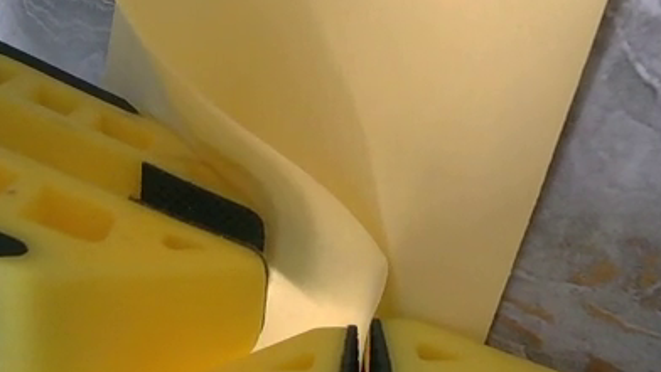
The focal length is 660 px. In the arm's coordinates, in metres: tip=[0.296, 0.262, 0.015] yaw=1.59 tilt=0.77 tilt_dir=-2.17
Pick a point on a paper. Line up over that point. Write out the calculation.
Paper: pixel (375, 46)
Spot straight below the gripper: (377, 348)
Offset right in the picture ≈ 0.001 m
Offset up in the picture ≈ 0.044 m
Picture right, in the arm's axes = (cos(yaw), sin(yaw)) = (cos(1.59), sin(1.59)) = (-0.019, 1.000)
Picture up, in the arm's axes = (-sin(yaw), cos(yaw)) = (-1.000, -0.019)
Move = offset right × picture right + offset up × picture up = 0.001 × (-0.019, 1.000) + 0.044 × (-1.000, -0.019) = (-0.044, 0.000) m
Target = tip + move = (0.296, 0.262) + (-0.044, 0.000) = (0.252, 0.262) m
Length of the move = √((-0.044)² + 0.000²) = 0.044 m
Lined up before moving (within 0.02 m)? 0.044 ≥ 0.02, so no
